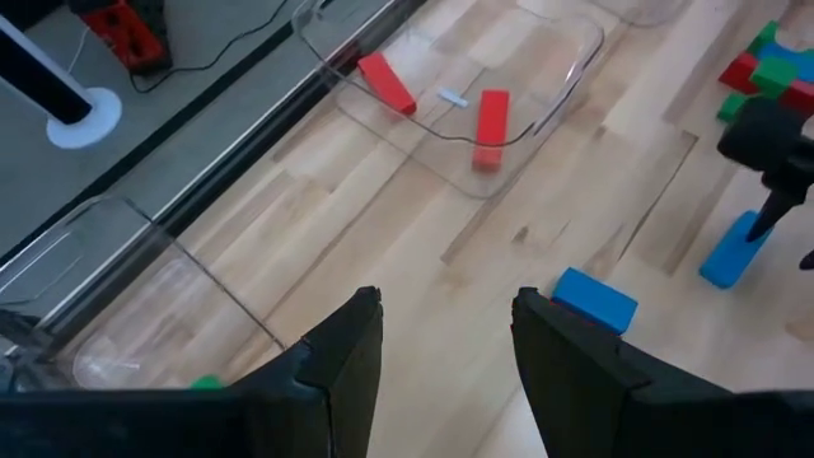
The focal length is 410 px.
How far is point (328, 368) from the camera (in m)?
0.065
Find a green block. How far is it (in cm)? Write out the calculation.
Location: (772, 76)
Endpoints: (761, 89), (785, 61)
Size in pixels = sqrt((785 - 761)^2 + (89 - 61)^2) = 37 px
Actual size: about 3.5 cm
Depth = focal length * actual size / size in pixels = 410 * 3.5 / 37 = 38.8 cm
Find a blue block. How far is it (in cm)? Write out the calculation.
Location: (589, 298)
Endpoints: (559, 282), (631, 319)
Size in pixels = sqrt((631 - 559)^2 + (319 - 282)^2) = 81 px
Actual size: about 6.1 cm
Depth = focal length * actual size / size in pixels = 410 * 6.1 / 81 = 30.9 cm
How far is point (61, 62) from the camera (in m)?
1.791
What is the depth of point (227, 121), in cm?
157.4
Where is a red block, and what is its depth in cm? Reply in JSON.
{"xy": [383, 80], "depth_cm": 45.6}
